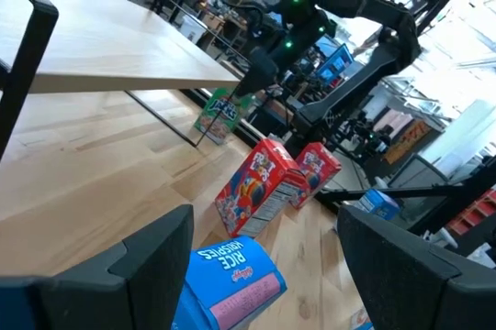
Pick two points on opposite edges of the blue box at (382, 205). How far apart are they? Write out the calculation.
Physical size ≈ 8.3 cm
Opposite edges: (362, 197), (397, 212)
Size in pixels = √((397 − 362)² + (212 − 197)²) = 38 px
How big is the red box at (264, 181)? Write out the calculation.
Physical size ≈ 12.8 cm
Opposite edges: (225, 224), (289, 156)
Size in pixels = √((289 − 225)² + (224 − 156)²) = 93 px
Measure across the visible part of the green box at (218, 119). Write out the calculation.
Physical size ≈ 9.9 cm
Opposite edges: (208, 136), (234, 96)
Size in pixels = √((234 − 208)² + (136 − 96)²) = 48 px
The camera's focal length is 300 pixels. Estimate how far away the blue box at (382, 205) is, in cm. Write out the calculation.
Depth = focal length × physical size ÷ size in pixels = 300 × 8.3 ÷ 38 = 65.5 cm
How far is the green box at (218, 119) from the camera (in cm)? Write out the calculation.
Depth = focal length × physical size ÷ size in pixels = 300 × 9.9 ÷ 48 = 61.9 cm
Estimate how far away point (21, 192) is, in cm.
25.8
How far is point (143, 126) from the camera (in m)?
0.494
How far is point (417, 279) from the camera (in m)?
0.066
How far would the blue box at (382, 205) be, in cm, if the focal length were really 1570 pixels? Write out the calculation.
Depth = focal length × physical size ÷ size in pixels = 1570 × 8.3 ÷ 38 = 342.9 cm
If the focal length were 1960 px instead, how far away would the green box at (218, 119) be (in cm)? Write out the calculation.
Depth = focal length × physical size ÷ size in pixels = 1960 × 9.9 ÷ 48 = 404.2 cm
